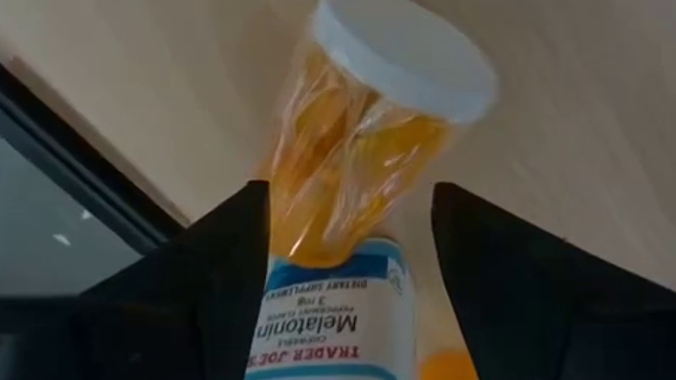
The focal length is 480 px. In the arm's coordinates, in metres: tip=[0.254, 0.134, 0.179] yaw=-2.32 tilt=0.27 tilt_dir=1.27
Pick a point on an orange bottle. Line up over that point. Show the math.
Orange bottle: at (366, 126)
Where the gripper would land: (370, 174)
Error right in the picture ≈ -0.002 m
Error up in the picture ≈ 0.014 m
Picture right, in the arm's axes = (cos(yaw), sin(yaw)) = (cos(-2.32), sin(-2.32)) = (-0.681, -0.732)
Picture up, in the arm's axes = (-sin(yaw), cos(yaw)) = (0.732, -0.681)
Move = error right × picture right + error up × picture up = -0.002 × (-0.681, -0.732) + 0.014 × (0.732, -0.681) = (0.012, -0.008) m
New position = tip + move = (0.254, 0.134) + (0.012, -0.008) = (0.266, 0.126) m
Distance to move = √(0.012² + (-0.008)²) = 0.014 m
Lined up before the move (within 0.02 m)? 0.014 < 0.02, so yes
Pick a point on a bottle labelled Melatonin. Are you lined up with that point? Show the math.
Bottle labelled Melatonin: at (329, 330)
Where the gripper would land: (370, 174)
Error right in the picture ≈ -0.009 m
Error up in the picture ≈ -0.049 m
Picture right, in the arm's axes = (cos(yaw), sin(yaw)) = (cos(-2.32), sin(-2.32)) = (-0.681, -0.732)
Picture up, in the arm's axes = (-sin(yaw), cos(yaw)) = (0.732, -0.681)
Move = error right × picture right + error up × picture up = -0.009 × (-0.681, -0.732) + (-0.049) × (0.732, -0.681) = (-0.030, 0.040) m
New position = tip + move = (0.254, 0.134) + (-0.030, 0.040) = (0.224, 0.174) m
Distance to move = √((-0.030)² + 0.040²) = 0.050 m
Lined up (within 0.02 m)? 0.050 ≥ 0.02, so no
